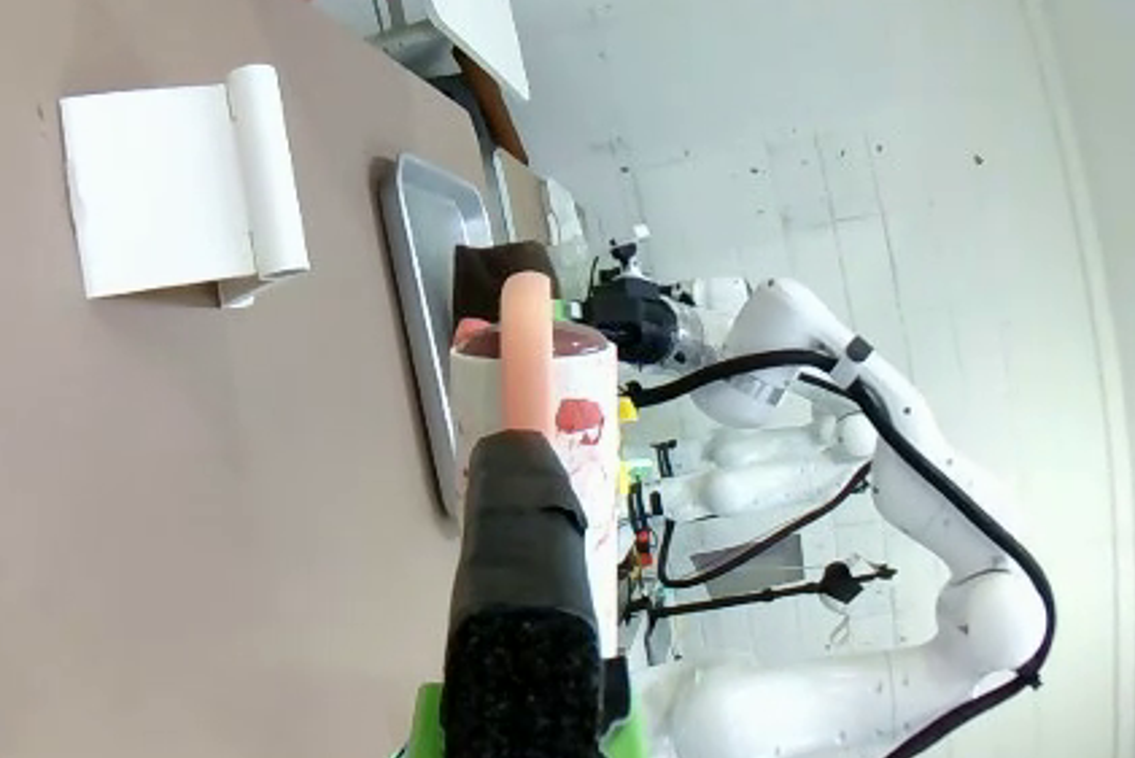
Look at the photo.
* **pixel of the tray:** 416,300
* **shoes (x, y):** No shoes visible
